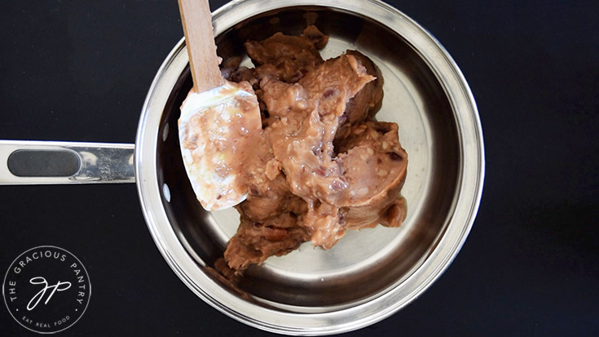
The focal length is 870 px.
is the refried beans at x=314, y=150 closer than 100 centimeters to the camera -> yes
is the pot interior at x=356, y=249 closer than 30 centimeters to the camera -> no
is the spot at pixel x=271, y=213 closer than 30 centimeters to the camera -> no
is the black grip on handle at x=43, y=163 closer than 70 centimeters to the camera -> yes
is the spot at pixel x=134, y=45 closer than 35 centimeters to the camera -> no
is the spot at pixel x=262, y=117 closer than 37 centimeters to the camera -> no
